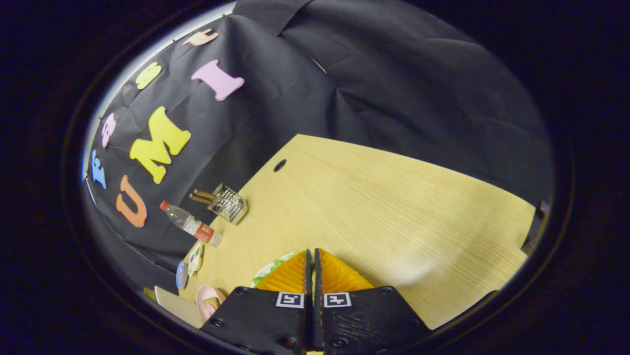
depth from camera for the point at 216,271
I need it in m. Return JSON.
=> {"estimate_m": 0.301}
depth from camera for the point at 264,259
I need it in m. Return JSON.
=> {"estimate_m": 0.244}
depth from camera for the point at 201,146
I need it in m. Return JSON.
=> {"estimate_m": 0.585}
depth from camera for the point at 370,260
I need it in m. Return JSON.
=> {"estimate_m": 0.148}
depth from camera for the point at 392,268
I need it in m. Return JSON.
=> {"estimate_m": 0.127}
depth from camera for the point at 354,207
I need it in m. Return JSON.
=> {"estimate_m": 0.220}
